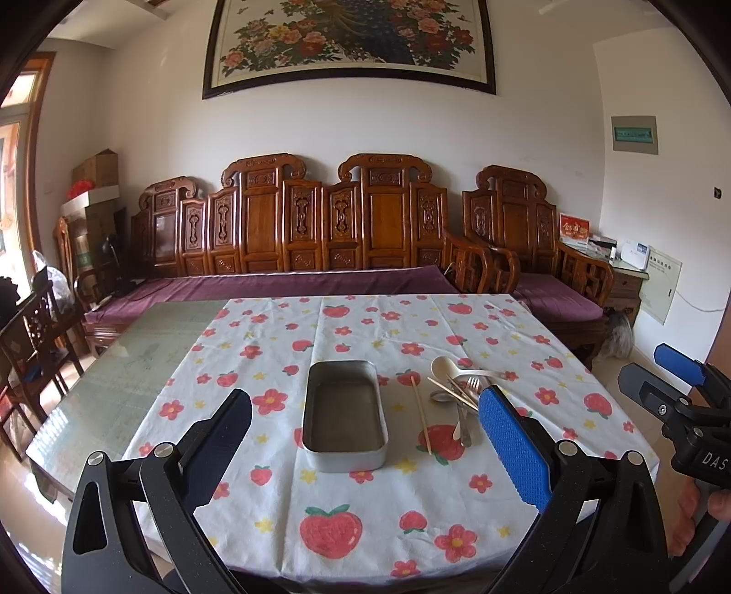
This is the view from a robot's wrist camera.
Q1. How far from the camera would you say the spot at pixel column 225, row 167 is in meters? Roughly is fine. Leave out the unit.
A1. 1.4

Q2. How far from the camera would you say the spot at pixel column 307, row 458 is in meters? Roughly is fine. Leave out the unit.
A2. 0.4

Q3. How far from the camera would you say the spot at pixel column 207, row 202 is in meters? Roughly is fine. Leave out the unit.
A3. 1.4

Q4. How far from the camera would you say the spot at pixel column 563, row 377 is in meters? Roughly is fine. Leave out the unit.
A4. 0.5

